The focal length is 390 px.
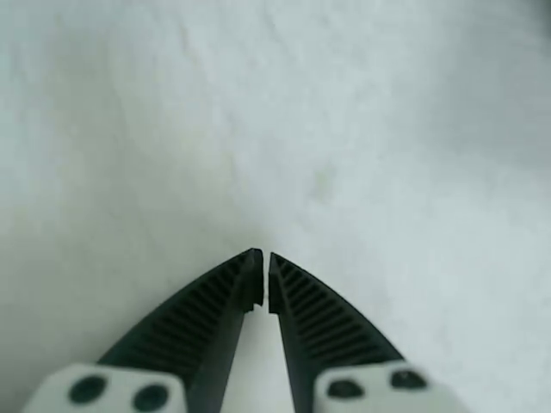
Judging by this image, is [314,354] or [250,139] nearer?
[314,354]

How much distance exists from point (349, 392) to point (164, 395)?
35 mm

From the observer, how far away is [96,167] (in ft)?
0.46

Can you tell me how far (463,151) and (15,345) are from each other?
172 mm

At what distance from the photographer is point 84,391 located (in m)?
0.07

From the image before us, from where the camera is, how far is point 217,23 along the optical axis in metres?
0.14

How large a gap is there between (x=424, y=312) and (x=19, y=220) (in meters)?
0.15

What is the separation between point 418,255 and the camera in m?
0.14

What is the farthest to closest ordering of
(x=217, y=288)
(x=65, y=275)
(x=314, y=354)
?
(x=65, y=275)
(x=217, y=288)
(x=314, y=354)

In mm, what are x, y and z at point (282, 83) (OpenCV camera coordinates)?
(-1, -45, 143)

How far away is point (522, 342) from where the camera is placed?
135 mm

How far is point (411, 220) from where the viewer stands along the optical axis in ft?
0.46

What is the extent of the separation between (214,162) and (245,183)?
0.045ft

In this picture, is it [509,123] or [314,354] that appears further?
[509,123]

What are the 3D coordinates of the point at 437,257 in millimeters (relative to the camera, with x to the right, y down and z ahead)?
(54, 18, 137)

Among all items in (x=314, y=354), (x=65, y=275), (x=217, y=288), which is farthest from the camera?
(x=65, y=275)

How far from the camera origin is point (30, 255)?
5.37 inches

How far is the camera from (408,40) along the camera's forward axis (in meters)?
0.14

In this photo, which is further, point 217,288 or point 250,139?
point 250,139

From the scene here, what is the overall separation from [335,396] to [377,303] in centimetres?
6.5

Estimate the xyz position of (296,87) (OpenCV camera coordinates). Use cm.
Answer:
(0.4, -4.4, 14.3)

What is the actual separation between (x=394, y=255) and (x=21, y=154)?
0.14 meters

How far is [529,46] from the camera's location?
0.14 m
